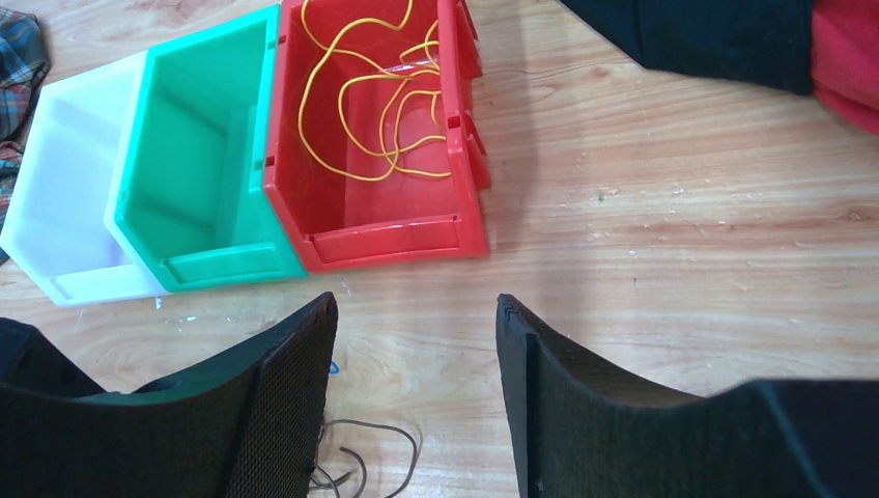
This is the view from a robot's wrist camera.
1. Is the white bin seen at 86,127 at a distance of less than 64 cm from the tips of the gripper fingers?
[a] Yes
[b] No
[a] Yes
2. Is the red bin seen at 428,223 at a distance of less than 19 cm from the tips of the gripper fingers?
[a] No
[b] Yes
[b] Yes
